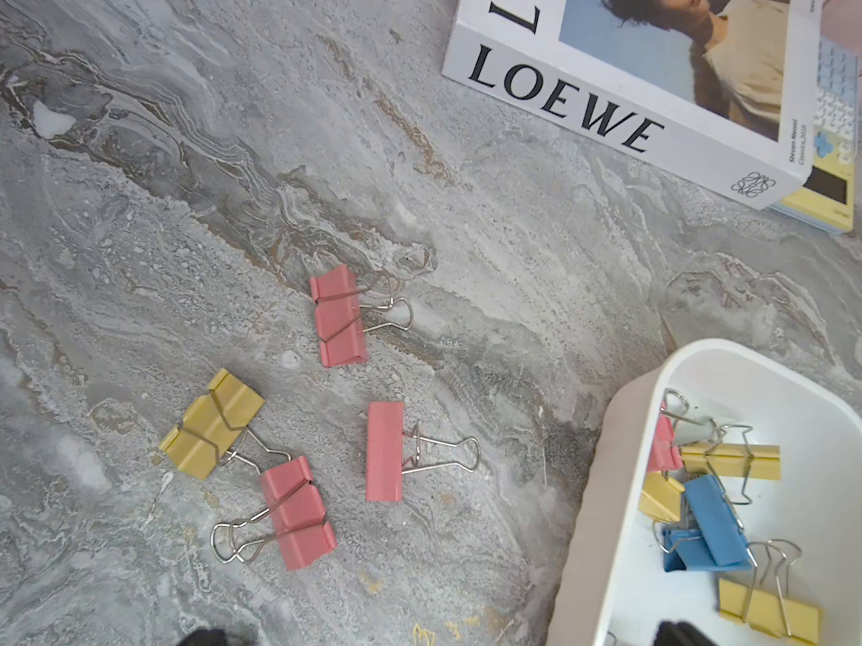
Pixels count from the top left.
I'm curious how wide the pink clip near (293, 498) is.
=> 27 mm
